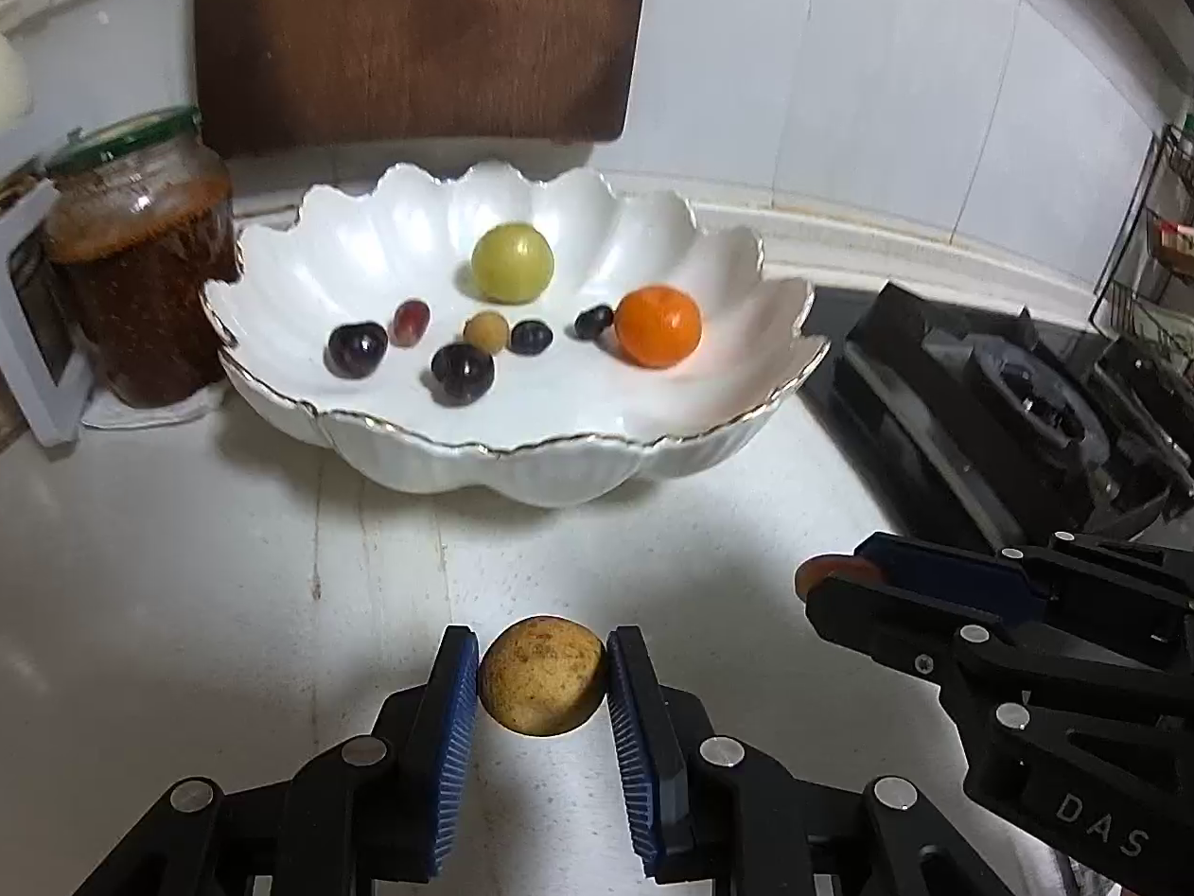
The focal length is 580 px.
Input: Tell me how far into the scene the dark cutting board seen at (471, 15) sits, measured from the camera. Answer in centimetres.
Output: 24.9
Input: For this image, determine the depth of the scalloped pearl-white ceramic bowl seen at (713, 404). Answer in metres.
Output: 0.258
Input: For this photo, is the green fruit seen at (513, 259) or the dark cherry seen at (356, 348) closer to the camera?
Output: dark cherry
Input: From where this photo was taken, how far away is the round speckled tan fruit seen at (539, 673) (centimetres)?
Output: 10.9
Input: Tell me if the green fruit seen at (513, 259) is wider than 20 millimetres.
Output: Yep.
